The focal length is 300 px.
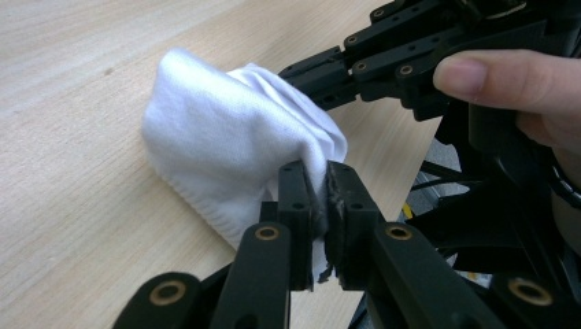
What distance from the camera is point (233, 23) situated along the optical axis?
0.187 metres

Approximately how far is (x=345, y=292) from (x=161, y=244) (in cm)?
11.9

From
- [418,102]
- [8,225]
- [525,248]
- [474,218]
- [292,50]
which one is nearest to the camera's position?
[8,225]

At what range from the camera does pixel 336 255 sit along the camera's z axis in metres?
0.080

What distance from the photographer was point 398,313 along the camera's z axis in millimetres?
64

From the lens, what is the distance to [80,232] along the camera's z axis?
0.387ft

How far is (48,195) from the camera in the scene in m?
0.115

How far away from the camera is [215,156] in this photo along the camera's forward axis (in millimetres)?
110

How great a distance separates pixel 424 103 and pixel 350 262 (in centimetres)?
10.0

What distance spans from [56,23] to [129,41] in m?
0.028

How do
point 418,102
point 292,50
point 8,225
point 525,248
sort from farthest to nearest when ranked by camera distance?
point 525,248, point 292,50, point 418,102, point 8,225

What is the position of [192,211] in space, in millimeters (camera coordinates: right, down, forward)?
(-48, 23, 145)

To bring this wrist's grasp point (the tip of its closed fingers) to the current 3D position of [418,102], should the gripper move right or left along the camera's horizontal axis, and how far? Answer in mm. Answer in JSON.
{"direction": "right", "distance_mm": 52}

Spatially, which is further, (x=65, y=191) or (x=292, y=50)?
(x=292, y=50)

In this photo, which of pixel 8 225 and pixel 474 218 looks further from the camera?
pixel 474 218

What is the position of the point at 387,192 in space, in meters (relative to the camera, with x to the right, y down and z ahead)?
(0.077, 0.022, 0.237)

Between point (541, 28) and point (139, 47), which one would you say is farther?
point (139, 47)

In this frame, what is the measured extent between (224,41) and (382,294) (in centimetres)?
16.4

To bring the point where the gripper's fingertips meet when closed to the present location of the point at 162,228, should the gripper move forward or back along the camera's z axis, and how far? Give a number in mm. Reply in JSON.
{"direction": "forward", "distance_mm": 22}

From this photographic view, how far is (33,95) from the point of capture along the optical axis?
11.9cm

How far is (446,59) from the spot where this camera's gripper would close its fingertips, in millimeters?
75

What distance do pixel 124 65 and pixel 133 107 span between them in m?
0.022

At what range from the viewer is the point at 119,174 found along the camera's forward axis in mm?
131

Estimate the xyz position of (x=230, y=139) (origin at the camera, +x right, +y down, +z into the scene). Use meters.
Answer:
(-0.022, -0.009, 0.108)

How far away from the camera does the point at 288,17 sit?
0.217 metres

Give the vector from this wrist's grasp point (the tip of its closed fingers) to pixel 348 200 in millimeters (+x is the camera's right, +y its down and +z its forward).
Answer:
(5, 2, -36)

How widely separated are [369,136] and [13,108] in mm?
212
